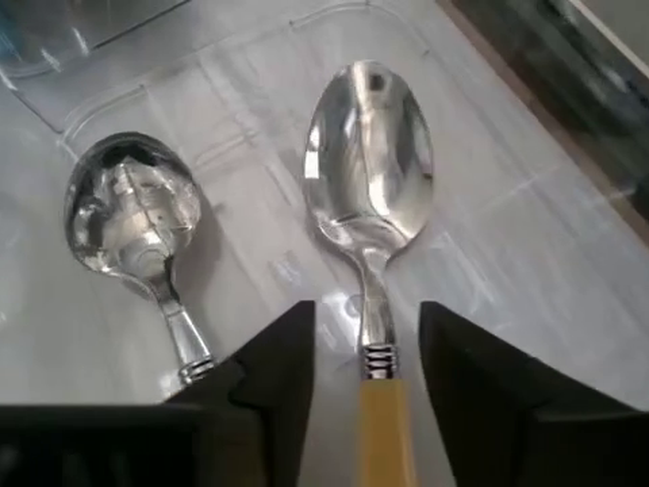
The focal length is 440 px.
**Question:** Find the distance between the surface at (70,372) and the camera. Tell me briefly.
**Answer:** The surface at (70,372) is at a depth of 13.4 cm.

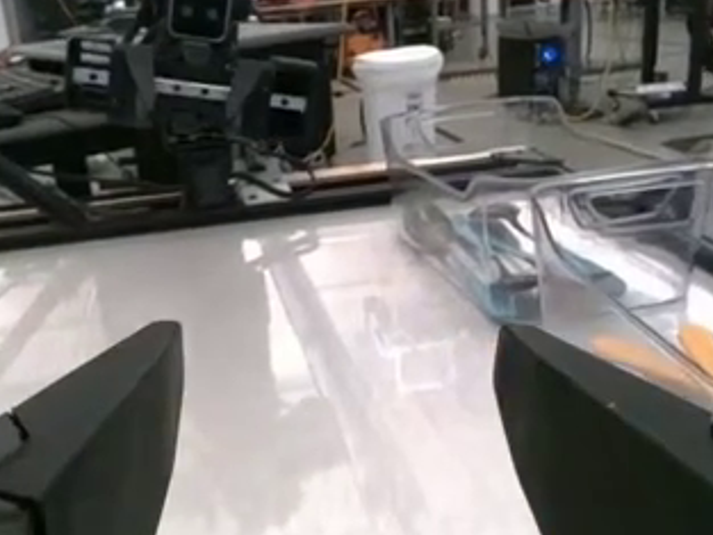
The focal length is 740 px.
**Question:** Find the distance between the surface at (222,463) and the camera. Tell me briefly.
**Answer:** The surface at (222,463) is at a depth of 39.1 cm.

